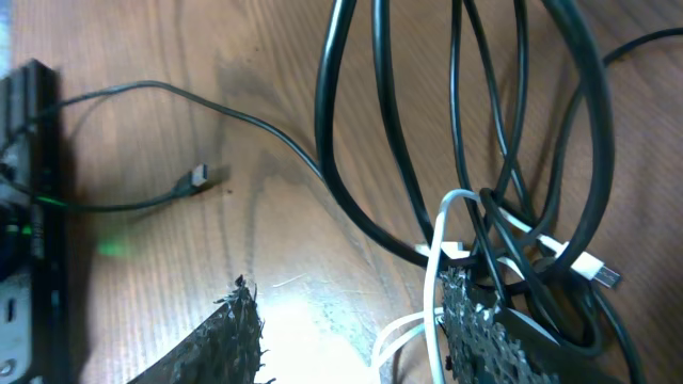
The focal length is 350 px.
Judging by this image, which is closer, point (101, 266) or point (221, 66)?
point (101, 266)

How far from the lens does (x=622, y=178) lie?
0.18m

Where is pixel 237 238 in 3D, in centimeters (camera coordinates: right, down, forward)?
(-6.6, 3.1, 22.7)

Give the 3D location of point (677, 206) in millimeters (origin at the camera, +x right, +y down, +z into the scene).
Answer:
(167, 8, 169)

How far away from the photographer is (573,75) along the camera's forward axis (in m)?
0.21

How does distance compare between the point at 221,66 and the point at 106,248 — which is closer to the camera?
the point at 106,248

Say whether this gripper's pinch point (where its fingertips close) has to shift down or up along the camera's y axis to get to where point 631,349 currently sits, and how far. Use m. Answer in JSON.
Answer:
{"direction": "down", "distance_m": 0.035}

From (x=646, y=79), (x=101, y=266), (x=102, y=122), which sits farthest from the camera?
(x=102, y=122)

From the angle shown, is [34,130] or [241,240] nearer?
[241,240]

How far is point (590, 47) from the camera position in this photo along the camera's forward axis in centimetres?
7.5

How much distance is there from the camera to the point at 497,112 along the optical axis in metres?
0.21

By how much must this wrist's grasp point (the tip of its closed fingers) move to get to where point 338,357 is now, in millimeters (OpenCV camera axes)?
(0, 54, 89)

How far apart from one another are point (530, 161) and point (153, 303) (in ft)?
0.82

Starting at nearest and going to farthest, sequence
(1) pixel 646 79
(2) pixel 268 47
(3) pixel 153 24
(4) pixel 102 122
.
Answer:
(1) pixel 646 79 → (2) pixel 268 47 → (4) pixel 102 122 → (3) pixel 153 24

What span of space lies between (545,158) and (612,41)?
90mm

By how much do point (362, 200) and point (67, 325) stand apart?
22.1 cm

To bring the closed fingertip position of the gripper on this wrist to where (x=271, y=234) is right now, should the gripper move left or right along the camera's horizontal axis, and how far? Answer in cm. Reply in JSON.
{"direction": "left", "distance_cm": 4.2}

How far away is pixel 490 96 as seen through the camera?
0.21 metres

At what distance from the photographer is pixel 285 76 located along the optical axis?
269 millimetres

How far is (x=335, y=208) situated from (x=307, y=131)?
2.47 inches

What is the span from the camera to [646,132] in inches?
7.29

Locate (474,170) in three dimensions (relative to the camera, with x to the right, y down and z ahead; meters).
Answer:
(0.080, -0.012, 0.202)

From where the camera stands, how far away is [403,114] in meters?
0.23

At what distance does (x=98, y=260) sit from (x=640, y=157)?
35.0cm

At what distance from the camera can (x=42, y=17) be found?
1.341ft

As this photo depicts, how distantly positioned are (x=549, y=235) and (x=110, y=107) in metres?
0.36

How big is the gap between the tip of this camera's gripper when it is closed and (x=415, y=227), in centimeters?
11.4
